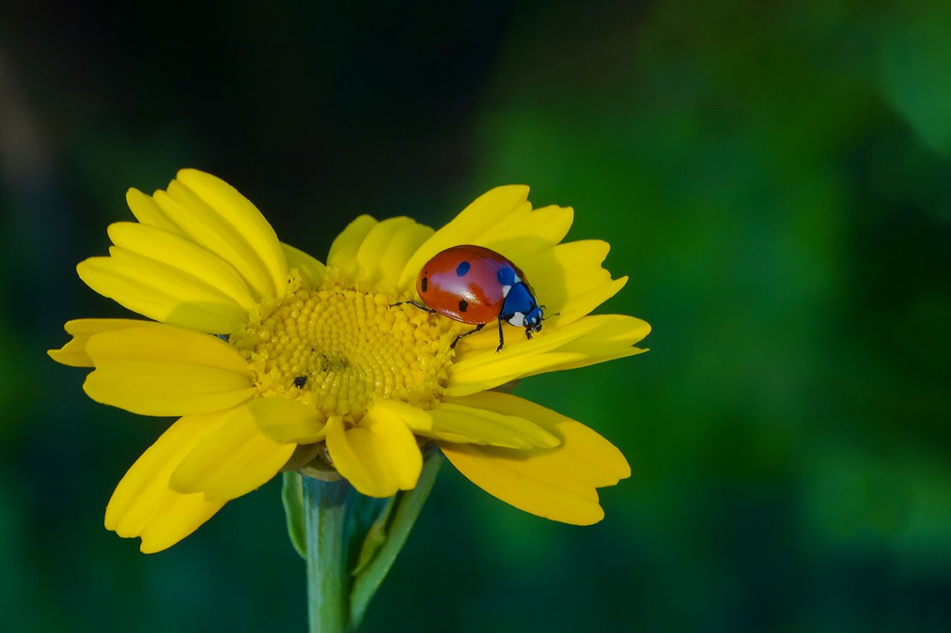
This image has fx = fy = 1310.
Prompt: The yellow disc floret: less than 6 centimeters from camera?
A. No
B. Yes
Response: A

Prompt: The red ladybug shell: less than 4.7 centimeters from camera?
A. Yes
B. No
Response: B

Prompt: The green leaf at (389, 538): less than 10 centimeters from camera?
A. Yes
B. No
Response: A

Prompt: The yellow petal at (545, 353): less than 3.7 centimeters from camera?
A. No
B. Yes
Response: A

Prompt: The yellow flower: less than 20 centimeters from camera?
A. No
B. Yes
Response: B

